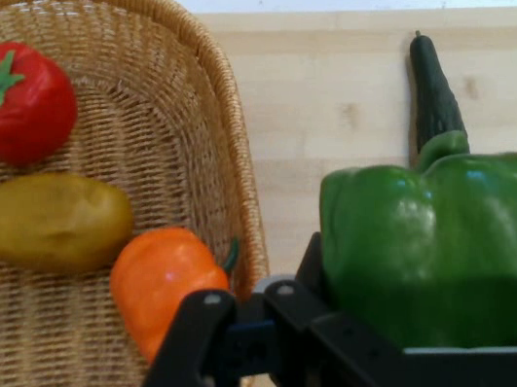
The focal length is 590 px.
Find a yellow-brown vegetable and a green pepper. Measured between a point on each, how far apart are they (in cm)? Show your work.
Yellow-brown vegetable: pixel (65, 222), depth ≈ 33.2 cm
Green pepper: pixel (435, 245), depth ≈ 14.4 cm
Offset across the image ≈ 16.9 cm
Depth offset = 33.2 - 14.4 = 18.8 cm
Total distance = sqrt(offset across the image^2 + depth offset^2) = sqrt(16.9^2 + 18.8^2) = 25.3 cm
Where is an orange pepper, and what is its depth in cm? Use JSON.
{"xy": [166, 264], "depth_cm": 30.1}
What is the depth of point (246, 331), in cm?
12.5
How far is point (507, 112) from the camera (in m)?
0.45
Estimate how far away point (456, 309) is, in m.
0.14
